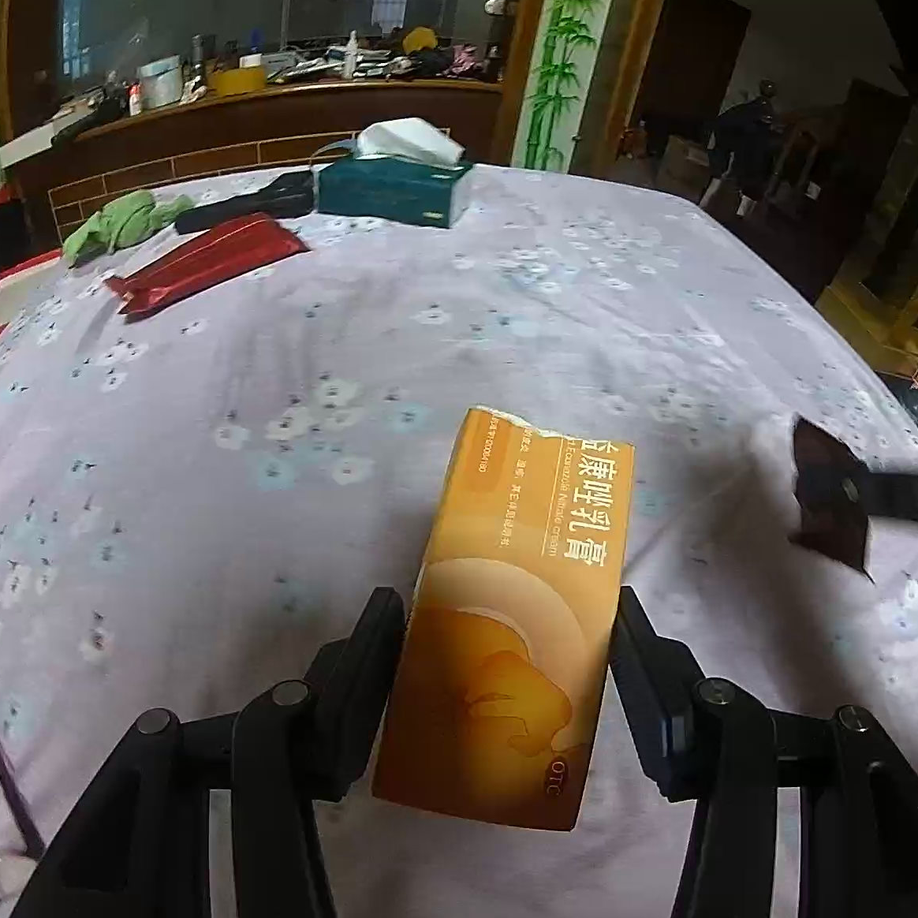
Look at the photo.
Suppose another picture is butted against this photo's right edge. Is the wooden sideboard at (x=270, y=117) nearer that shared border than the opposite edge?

No

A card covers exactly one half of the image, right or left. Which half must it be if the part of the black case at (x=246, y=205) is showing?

Right

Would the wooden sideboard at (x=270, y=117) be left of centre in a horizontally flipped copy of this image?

No

